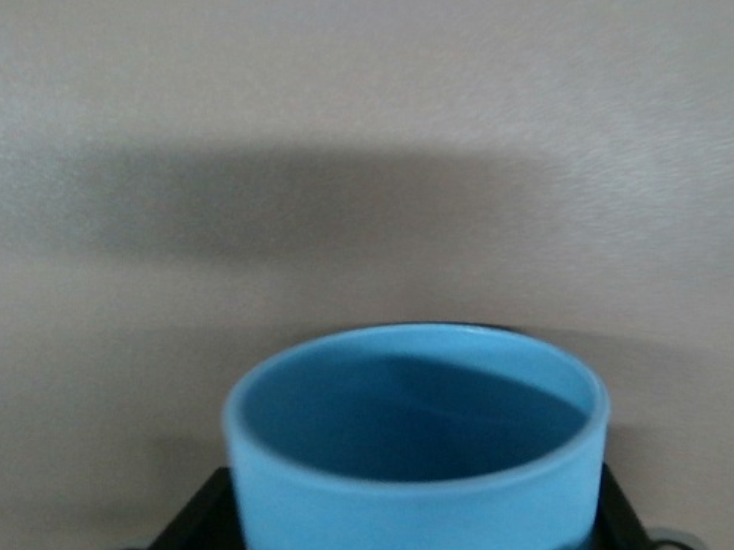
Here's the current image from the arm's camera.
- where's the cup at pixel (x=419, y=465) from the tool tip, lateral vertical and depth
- Right: 0.1 inches, up: 0.2 inches, back: 0.2 inches.
